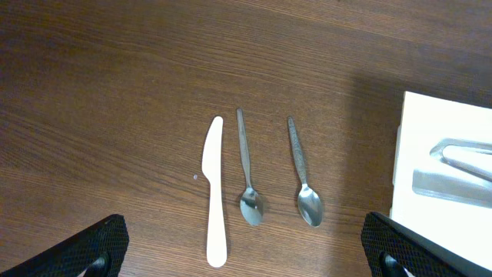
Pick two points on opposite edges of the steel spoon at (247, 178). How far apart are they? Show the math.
Physical size: about 14.1 cm
Opposite edges: (240, 109), (253, 224)
Size in pixels = sqrt((253 - 240)^2 + (224 - 109)^2) = 116 px
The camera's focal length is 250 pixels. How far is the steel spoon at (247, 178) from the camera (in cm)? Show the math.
Depth = focal length * physical size / size in pixels = 250 * 14.1 / 116 = 30.4 cm
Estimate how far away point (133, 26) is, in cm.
33.5
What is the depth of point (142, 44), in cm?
33.0
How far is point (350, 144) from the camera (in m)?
0.316
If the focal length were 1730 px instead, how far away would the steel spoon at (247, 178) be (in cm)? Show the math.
Depth = focal length * physical size / size in pixels = 1730 * 14.1 / 116 = 210.3 cm
